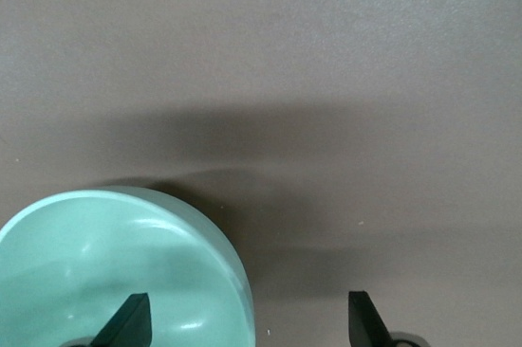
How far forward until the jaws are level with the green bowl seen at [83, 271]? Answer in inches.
roughly 2.1 in
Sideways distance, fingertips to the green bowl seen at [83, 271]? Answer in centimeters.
left 10.2 cm
